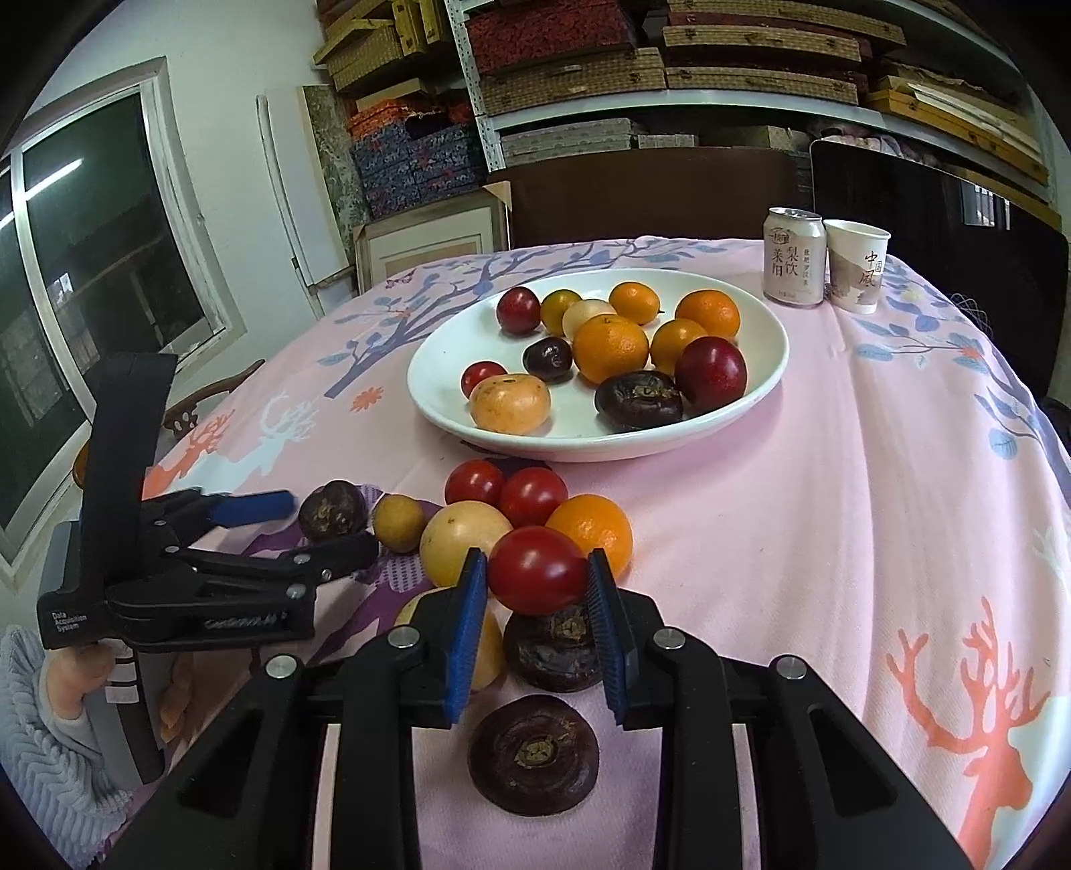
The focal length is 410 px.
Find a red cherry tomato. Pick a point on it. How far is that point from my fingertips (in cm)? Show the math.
Where the fingertips would meet: at (541, 570), depth ~ 12.9 cm
Red cherry tomato: at (535, 569), depth ~ 11.7 cm
Forward = object depth - fingertip depth = 11.7 - 12.9 = -1.2 cm
Right of the fingertips ~ -0.2 cm
Down from the fingertips ~ -0.4 cm
Total distance = sqrt(forward**2 + right**2 + down**2) = sqrt((-1.2)**2 + (-0.2)**2 + (-0.4)**2) = 1.3 cm
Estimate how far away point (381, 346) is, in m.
0.414
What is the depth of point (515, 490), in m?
0.178
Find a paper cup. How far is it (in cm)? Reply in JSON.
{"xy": [857, 265], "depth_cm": 26.4}
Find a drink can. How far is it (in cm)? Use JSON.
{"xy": [794, 256], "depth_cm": 28.9}
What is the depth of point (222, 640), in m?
0.103
